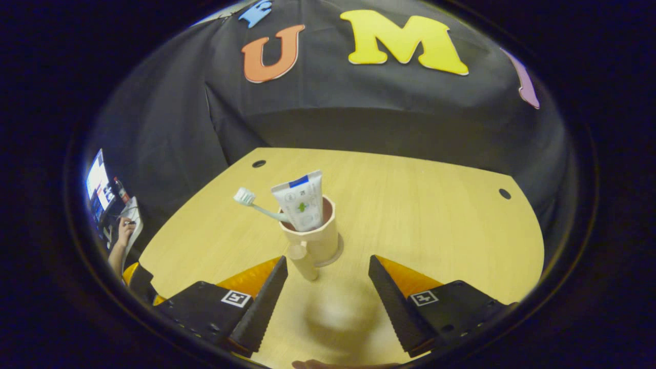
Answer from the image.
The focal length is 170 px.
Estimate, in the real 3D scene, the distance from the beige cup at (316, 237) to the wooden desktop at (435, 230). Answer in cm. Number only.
25.4

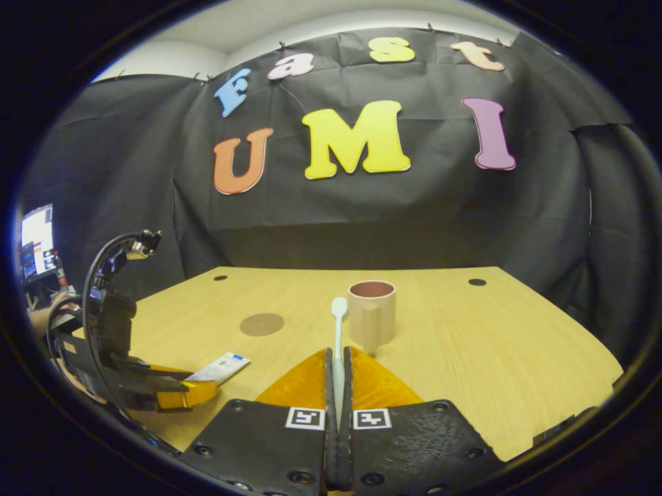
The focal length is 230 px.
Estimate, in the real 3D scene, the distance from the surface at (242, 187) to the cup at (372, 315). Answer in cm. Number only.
75.4

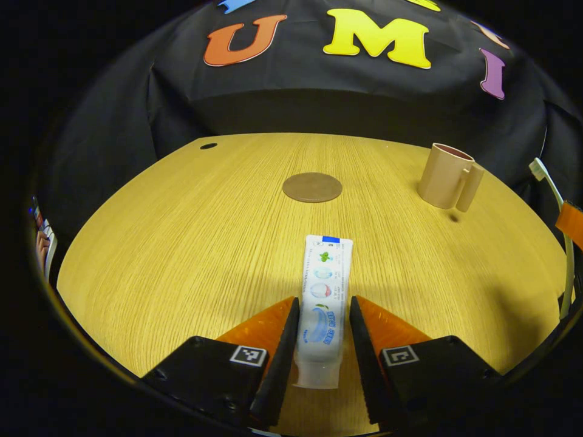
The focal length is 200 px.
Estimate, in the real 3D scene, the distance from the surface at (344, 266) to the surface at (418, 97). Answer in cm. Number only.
64.6

